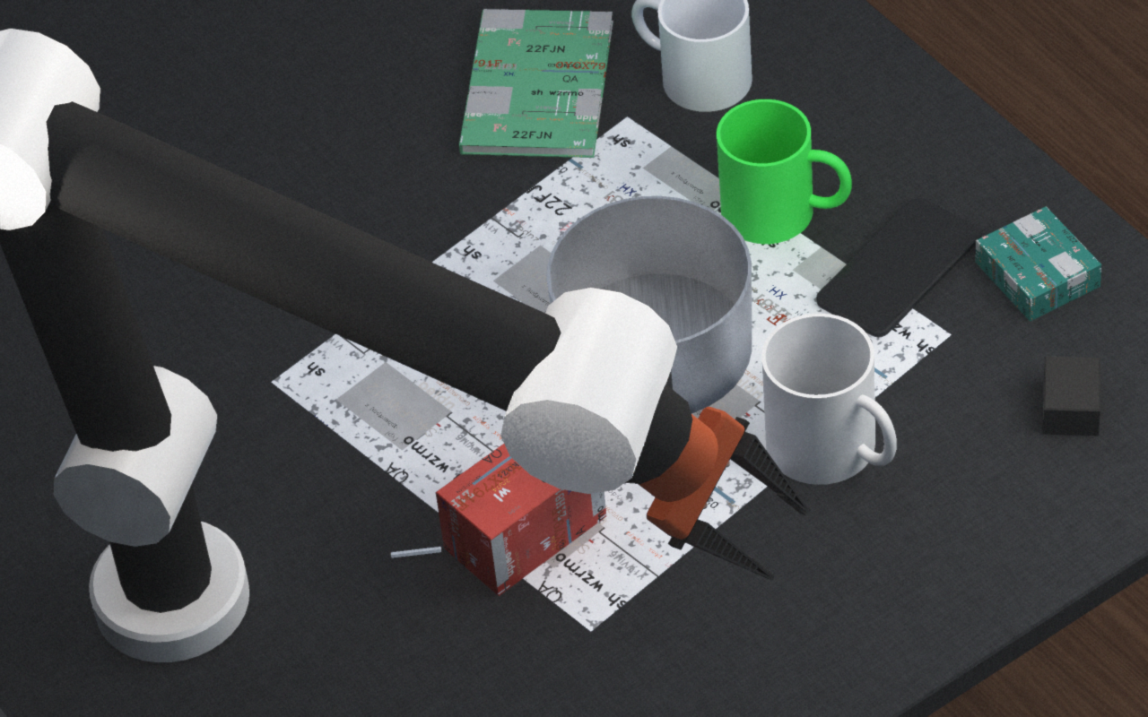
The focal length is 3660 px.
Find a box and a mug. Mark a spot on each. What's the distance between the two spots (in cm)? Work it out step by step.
Box: pixel (510, 519), depth ≈ 288.7 cm
Mug: pixel (771, 171), depth ≈ 309.7 cm
Offset across the image ≈ 35.8 cm
Depth offset = 309.7 - 288.7 = 21.0 cm
Distance = sqrt(offset across the image^2 + depth offset^2) = sqrt(35.8^2 + 21.0^2) = 41.5 cm
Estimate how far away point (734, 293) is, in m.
3.105
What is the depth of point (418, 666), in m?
2.891
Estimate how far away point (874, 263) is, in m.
3.129
